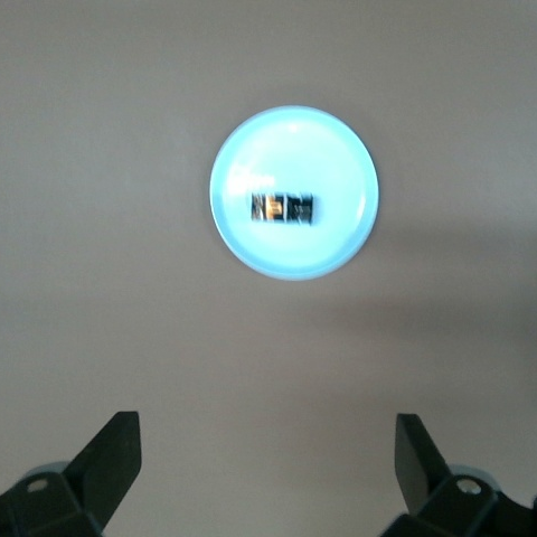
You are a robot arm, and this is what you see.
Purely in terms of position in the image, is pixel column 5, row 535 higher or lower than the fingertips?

Lower.

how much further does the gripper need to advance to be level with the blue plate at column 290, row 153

Approximately 336mm.

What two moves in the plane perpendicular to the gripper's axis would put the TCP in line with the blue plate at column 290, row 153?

Right by 4mm and up by 167mm.

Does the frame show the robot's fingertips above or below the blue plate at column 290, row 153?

Below.

